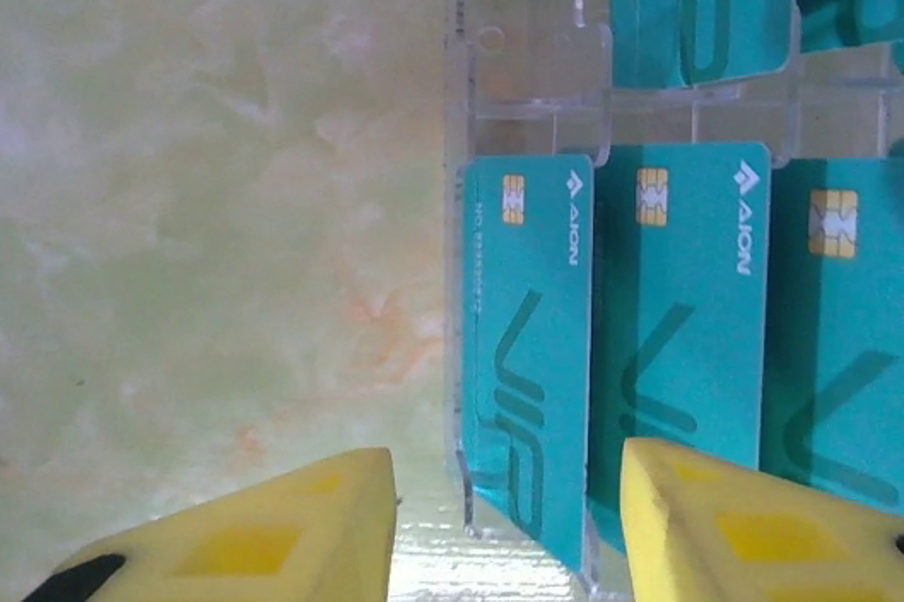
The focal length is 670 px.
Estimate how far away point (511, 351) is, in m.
0.151
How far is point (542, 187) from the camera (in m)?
0.142
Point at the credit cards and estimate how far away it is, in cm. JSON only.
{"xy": [525, 368], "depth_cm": 14.7}
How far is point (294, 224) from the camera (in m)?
0.176
